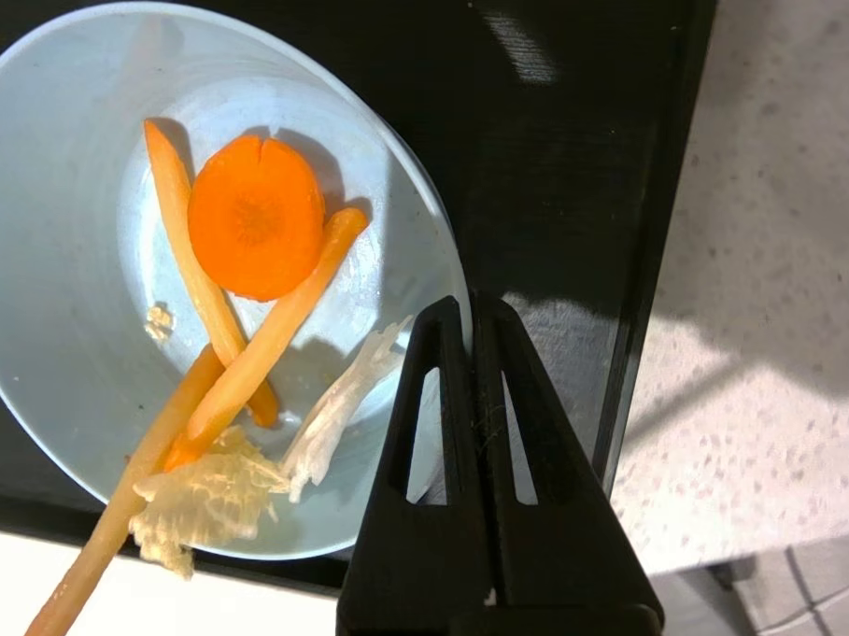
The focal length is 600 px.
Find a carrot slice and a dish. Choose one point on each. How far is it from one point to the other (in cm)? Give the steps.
Carrot slice: at (255, 217), depth ≈ 14.7 cm
Dish: at (51, 281), depth ≈ 15.9 cm
Gap across the image ≈ 6.0 cm
Depth gap = 15.9 − 14.7 = 1.2 cm
Distance = √(gap across the image² + depth gap²) = √(6.0² + 1.2²) = 6.1 cm
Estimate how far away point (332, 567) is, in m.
0.221
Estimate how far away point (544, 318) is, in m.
0.169
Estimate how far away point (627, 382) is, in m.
0.164
